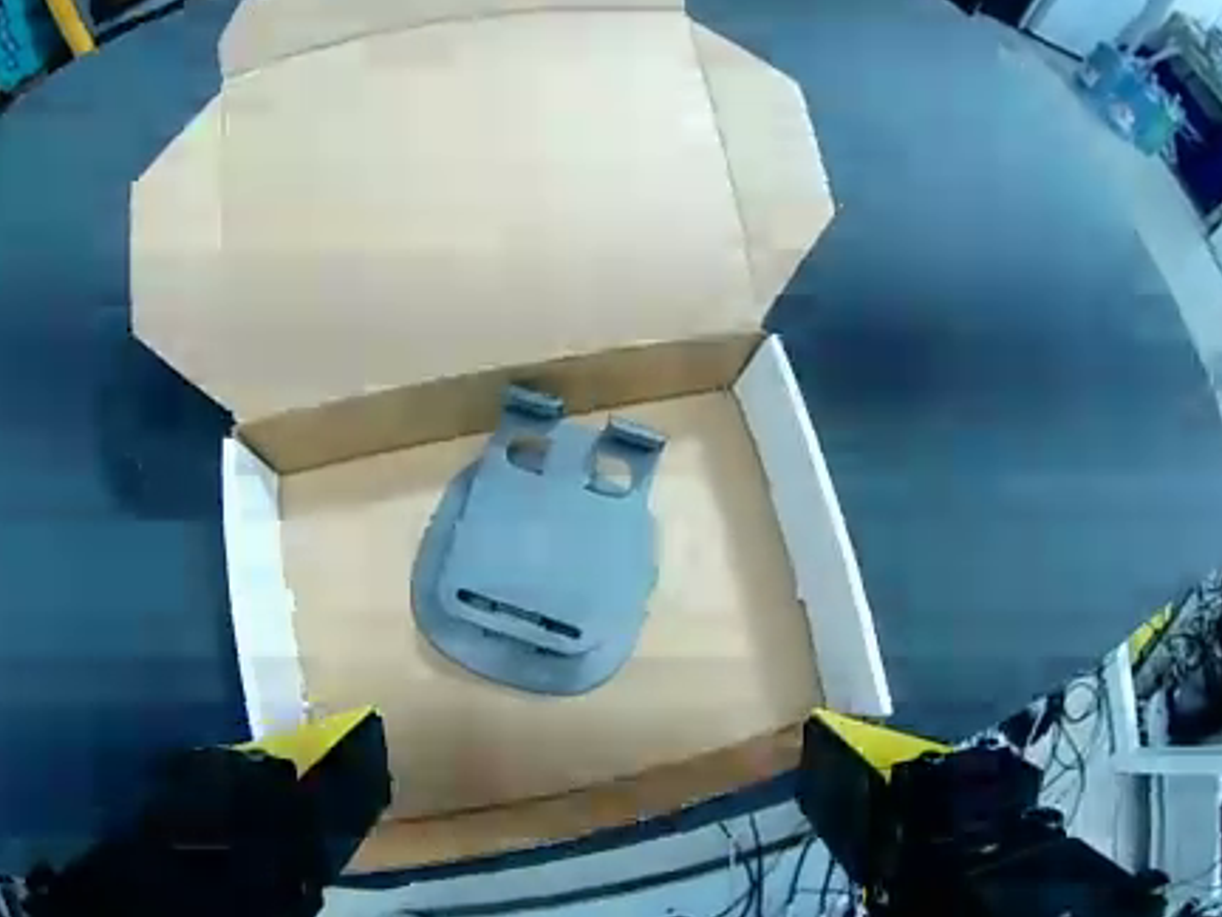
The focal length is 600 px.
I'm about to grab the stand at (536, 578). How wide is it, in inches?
3.2 in
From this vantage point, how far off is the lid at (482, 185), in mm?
188 mm
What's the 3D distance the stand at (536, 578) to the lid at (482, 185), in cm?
13.9 cm
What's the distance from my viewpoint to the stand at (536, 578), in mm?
190 mm
